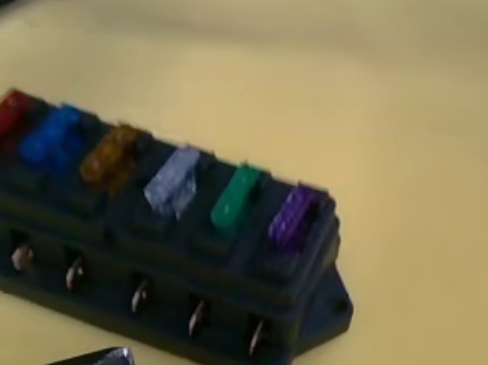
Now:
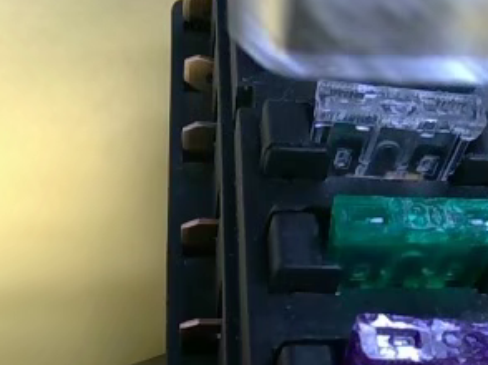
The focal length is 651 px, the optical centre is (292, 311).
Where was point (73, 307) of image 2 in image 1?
hidden
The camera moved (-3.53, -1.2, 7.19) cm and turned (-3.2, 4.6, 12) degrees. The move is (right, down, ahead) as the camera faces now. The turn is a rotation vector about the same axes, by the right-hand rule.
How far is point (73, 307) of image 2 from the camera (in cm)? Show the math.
Same point in image 1: hidden, so can't triangulate
Depth ≈ 10.5 cm
